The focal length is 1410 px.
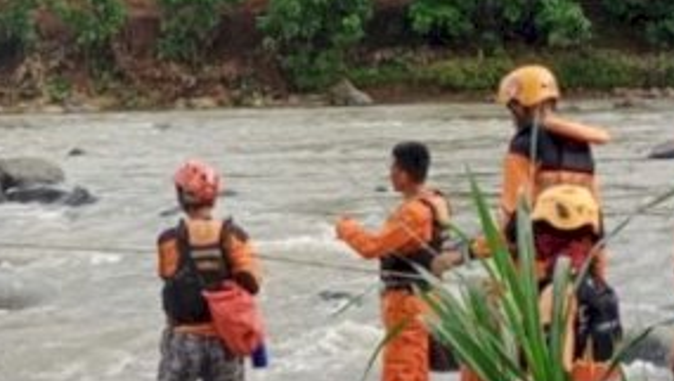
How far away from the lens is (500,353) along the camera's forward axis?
12.7 feet

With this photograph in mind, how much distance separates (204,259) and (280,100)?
1097 inches

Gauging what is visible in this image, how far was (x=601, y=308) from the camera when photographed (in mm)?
5766

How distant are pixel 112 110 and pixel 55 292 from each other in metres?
22.9

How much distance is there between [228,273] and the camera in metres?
7.06

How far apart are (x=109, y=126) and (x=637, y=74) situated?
1270 centimetres

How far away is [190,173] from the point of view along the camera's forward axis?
7037mm

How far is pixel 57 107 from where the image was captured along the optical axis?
35426 mm

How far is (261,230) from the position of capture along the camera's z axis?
15702mm

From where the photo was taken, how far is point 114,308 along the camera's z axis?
38.8 feet

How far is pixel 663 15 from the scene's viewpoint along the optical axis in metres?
36.5

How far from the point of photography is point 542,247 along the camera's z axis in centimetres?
565

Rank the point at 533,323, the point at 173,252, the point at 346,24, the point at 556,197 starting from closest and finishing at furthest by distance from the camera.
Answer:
the point at 533,323, the point at 556,197, the point at 173,252, the point at 346,24

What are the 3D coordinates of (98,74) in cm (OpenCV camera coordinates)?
(-637, -310, 3739)

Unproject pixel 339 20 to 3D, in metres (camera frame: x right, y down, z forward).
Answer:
(0.05, -4.21, 35.24)

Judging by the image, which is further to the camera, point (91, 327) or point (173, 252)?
point (91, 327)

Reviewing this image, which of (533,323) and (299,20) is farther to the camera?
(299,20)

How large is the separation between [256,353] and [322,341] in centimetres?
316

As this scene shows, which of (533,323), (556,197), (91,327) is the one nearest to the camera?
(533,323)

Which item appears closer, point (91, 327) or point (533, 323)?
point (533, 323)

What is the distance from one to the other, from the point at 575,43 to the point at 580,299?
30627mm

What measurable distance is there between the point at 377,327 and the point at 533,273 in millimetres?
6880

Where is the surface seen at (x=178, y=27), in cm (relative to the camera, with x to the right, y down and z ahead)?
(-412, -426, 3665)
